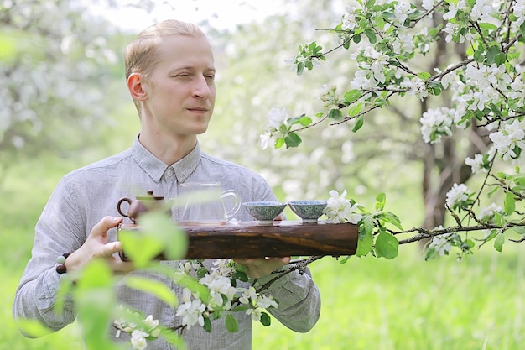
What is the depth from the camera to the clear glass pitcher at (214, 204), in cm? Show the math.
Edge pixels: (184, 202), (241, 203)
Actual size across the view ≈ 9.0 cm
Size in pixels = √((241 - 184)² + (203 - 202)²) = 57 px
Focal length ≈ 1270 px
Depth = focal length × actual size / size in pixels = 1270 × 9.0 / 57 = 200.5 cm
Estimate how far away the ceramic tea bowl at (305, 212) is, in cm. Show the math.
Edge pixels: (288, 205), (326, 204)
Actual size across the view ≈ 6.0 cm
Size in pixels = √((326 - 288)² + (205 - 204)²) = 38 px
Depth = focal length × actual size / size in pixels = 1270 × 6.0 / 38 = 200.5 cm
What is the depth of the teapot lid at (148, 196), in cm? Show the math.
Edge pixels: (135, 197), (164, 197)
Actual size across the view ≈ 4.3 cm
Size in pixels = 164 - 135 = 29 px
Depth = focal length × actual size / size in pixels = 1270 × 4.3 / 29 = 188.3 cm
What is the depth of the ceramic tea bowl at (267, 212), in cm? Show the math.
Edge pixels: (242, 204), (286, 204)
Actual size across the view ≈ 6.9 cm
Size in pixels = 286 - 242 = 44 px
Depth = focal length × actual size / size in pixels = 1270 × 6.9 / 44 = 199.2 cm
